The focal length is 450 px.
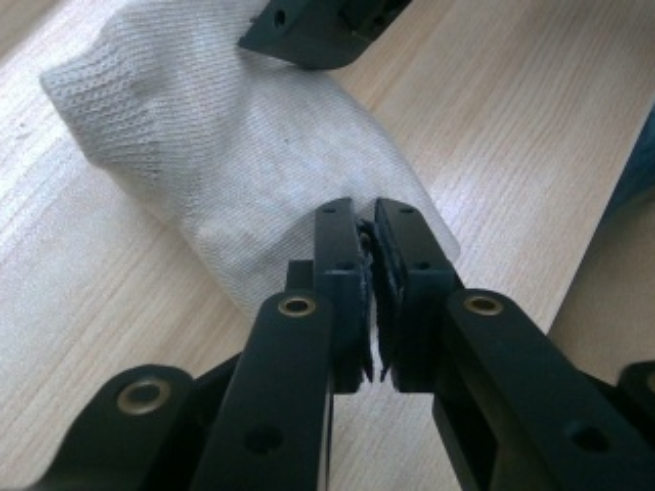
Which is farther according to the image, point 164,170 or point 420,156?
point 420,156

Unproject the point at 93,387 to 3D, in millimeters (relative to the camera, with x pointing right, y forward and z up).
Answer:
(-56, 107, -34)

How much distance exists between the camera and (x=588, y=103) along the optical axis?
0.15 metres

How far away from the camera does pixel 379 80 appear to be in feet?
0.45

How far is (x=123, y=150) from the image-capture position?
8.5 centimetres

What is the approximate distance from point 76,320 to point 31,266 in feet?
0.06

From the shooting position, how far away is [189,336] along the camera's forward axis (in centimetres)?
11.4

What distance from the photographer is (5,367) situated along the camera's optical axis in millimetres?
104

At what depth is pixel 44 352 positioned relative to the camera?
10.6 centimetres

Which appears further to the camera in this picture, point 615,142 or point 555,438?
point 615,142

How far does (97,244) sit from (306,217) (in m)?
0.06

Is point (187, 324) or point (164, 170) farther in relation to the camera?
point (187, 324)

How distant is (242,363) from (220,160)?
0.160ft

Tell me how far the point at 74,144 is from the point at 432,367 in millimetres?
103

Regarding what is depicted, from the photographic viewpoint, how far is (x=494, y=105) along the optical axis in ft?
0.48

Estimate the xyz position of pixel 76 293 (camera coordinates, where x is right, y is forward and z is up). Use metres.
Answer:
(-0.062, 0.109, -0.012)

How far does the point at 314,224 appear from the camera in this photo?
9.3 cm

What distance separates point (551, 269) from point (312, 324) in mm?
105

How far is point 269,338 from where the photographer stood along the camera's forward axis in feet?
0.21

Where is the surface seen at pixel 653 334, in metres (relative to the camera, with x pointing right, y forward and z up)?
(0.116, 0.156, -0.032)

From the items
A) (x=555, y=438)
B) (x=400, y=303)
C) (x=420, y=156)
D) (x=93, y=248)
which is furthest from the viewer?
(x=420, y=156)

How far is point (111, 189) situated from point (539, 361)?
105 mm

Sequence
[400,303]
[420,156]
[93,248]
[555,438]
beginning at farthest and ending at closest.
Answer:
[420,156], [93,248], [400,303], [555,438]
